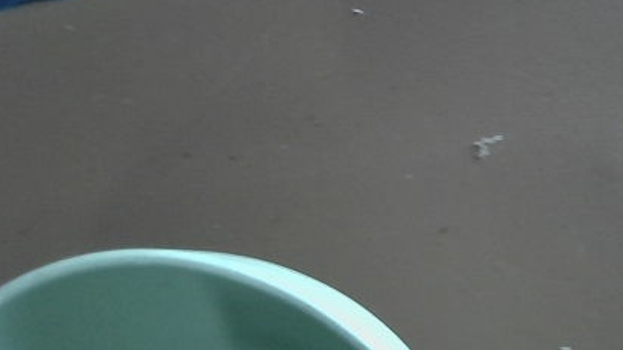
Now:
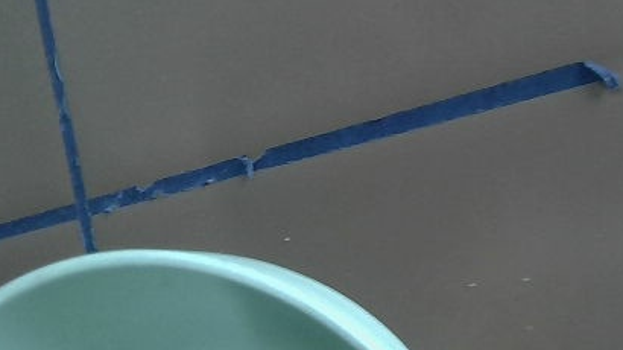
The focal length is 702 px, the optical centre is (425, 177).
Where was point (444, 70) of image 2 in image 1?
out of view
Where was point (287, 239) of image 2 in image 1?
out of view
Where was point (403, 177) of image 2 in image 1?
out of view
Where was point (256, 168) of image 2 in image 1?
out of view
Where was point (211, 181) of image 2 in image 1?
out of view
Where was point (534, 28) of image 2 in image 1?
out of view
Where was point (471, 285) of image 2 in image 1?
out of view
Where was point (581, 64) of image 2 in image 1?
out of view
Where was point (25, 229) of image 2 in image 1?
out of view
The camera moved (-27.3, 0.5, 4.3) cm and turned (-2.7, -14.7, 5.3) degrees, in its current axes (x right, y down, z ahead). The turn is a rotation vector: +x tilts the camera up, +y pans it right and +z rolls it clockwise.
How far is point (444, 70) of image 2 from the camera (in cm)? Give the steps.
Same point in image 1: out of view, so can't triangulate
Depth ≈ 31.8 cm
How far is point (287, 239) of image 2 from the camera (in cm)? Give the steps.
Same point in image 1: out of view, so can't triangulate
Depth ≈ 35.8 cm
